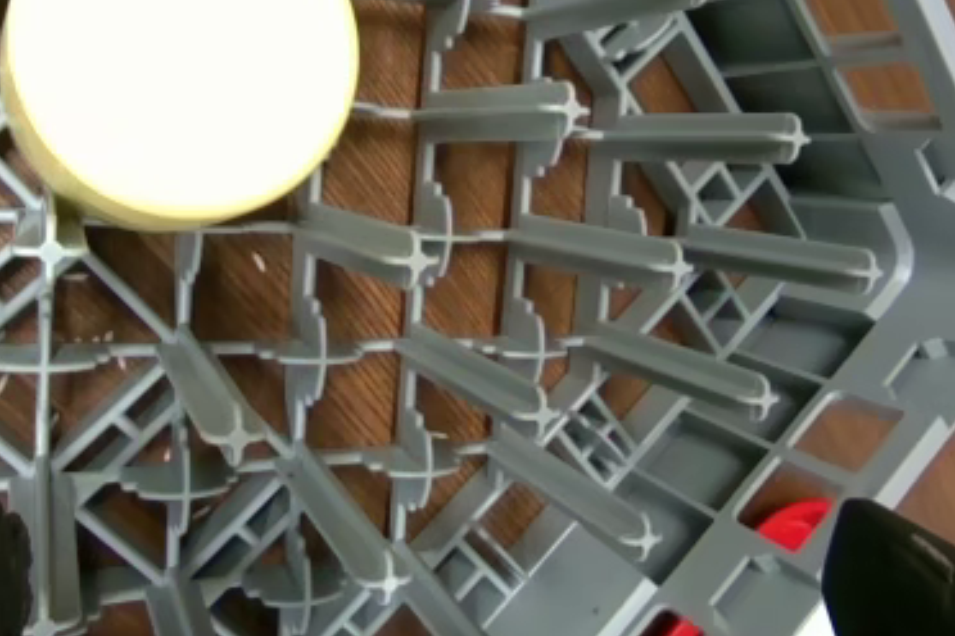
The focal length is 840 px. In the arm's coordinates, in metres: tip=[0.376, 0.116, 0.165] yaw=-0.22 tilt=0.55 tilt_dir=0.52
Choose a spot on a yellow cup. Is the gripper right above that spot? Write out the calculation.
Yellow cup: at (183, 50)
Where the gripper would land: (194, 314)
Offset right in the picture ≈ -0.017 m
Offset up in the picture ≈ 0.061 m
Picture right, in the arm's axes = (cos(yaw), sin(yaw)) = (cos(-0.22), sin(-0.22)) = (0.976, -0.218)
Picture up, in the arm's axes = (-sin(yaw), cos(yaw)) = (0.218, 0.976)
Move = offset right · picture right + offset up · picture up = -0.017 · (0.976, -0.218) + 0.061 · (0.218, 0.976) = (-0.003, 0.063) m
New position = tip + move = (0.376, 0.116) + (-0.003, 0.063) = (0.373, 0.179) m
Distance to move = √((-0.003)² + 0.063²) = 0.063 m
Lined up (within 0.02 m)? 0.063 ≥ 0.02, so no
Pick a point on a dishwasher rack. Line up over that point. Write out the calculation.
Dishwasher rack: at (632, 247)
Where the gripper would land: (194, 314)
Offset right in the picture ≈ 0.106 m
Offset up in the picture ≈ 0.022 m
Picture right, in the arm's axes = (cos(yaw), sin(yaw)) = (cos(-0.22), sin(-0.22)) = (0.976, -0.218)
Picture up, in the arm's axes = (-sin(yaw), cos(yaw)) = (0.218, 0.976)
Move = offset right · picture right + offset up · picture up = 0.106 · (0.976, -0.218) + 0.022 · (0.218, 0.976) = (0.108, -0.002) m
New position = tip + move = (0.376, 0.116) + (0.108, -0.002) = (0.484, 0.114) m
Distance to move = √(0.108² + (-0.002)²) = 0.108 m
Lined up before the move (within 0.02 m)? 0.108 ≥ 0.02, so no
